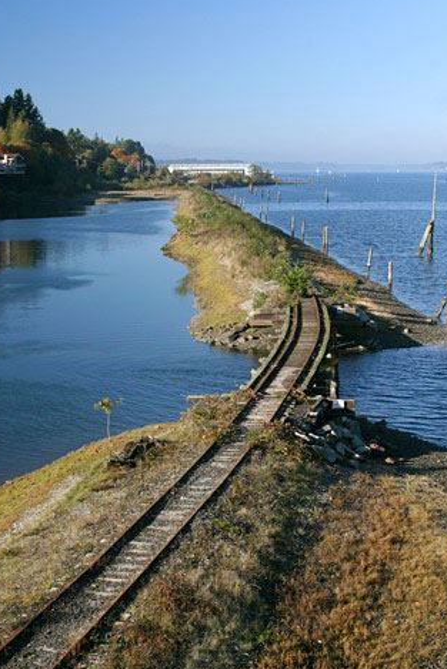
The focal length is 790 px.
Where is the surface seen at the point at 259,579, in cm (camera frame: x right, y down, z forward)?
(73, 505, 1609)

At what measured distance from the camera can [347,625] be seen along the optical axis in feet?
49.4

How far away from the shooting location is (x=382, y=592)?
16.4m

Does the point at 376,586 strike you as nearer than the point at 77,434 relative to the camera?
Yes

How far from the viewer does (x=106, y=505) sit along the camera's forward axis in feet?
62.9

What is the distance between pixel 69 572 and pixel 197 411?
9690 mm

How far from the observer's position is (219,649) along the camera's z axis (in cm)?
1388

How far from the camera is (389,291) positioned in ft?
193

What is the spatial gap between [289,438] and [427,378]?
1640 centimetres

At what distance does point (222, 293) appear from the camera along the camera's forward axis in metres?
56.1

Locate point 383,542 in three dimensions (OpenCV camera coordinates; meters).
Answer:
(3.72, 4.86, 18.25)

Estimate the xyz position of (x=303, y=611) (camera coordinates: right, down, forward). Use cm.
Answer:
(156, 541, 1528)

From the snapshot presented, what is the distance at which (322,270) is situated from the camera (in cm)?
6498

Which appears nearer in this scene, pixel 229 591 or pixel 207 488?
pixel 229 591

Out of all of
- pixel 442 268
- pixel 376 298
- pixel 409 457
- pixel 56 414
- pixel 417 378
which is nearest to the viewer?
pixel 409 457

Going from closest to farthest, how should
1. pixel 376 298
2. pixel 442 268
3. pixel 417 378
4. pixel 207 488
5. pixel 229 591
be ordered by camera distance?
pixel 229 591 → pixel 207 488 → pixel 417 378 → pixel 376 298 → pixel 442 268

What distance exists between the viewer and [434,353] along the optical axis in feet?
138

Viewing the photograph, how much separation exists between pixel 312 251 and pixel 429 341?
1412 inches

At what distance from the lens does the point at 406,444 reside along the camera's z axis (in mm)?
26756

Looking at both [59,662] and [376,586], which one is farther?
[376,586]

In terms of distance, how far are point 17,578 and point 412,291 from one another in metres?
50.6

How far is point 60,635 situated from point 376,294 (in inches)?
1808

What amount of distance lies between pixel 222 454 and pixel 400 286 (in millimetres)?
45906
